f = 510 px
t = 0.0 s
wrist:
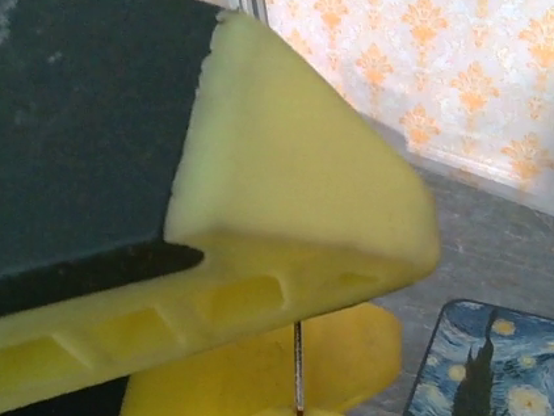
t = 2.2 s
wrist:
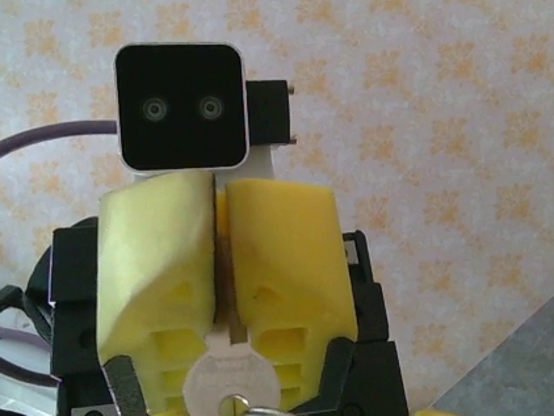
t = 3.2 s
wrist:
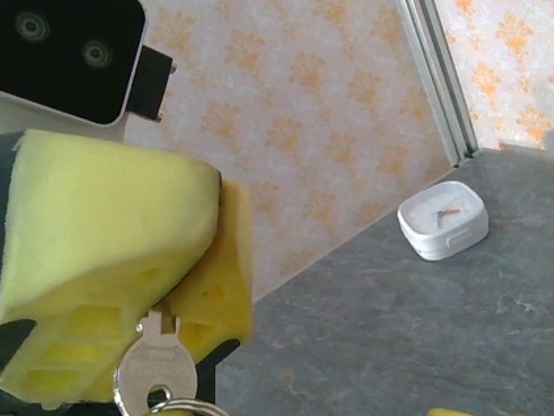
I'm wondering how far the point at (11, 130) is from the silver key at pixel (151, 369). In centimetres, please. about 9.1 cm
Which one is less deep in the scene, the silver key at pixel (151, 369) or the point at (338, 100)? the silver key at pixel (151, 369)
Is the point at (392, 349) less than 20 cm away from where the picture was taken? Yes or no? no
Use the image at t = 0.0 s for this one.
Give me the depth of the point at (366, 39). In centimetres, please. about 64.4 cm
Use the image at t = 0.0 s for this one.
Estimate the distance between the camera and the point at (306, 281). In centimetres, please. about 6.0 cm
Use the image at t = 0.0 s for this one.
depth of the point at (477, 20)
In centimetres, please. about 51.9 cm
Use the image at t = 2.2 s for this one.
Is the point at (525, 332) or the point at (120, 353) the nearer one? the point at (120, 353)
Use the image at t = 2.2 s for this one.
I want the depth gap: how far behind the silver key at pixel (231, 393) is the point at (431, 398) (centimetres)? about 61.8 cm
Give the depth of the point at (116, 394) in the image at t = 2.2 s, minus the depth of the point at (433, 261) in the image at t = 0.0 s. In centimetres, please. 3.4 cm
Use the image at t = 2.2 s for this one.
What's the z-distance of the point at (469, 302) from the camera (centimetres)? about 68.9 cm
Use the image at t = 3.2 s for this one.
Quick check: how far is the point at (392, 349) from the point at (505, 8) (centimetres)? about 44.7 cm
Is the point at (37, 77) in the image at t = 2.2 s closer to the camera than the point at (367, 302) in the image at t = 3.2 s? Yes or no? no
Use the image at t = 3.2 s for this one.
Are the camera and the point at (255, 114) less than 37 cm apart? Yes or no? no
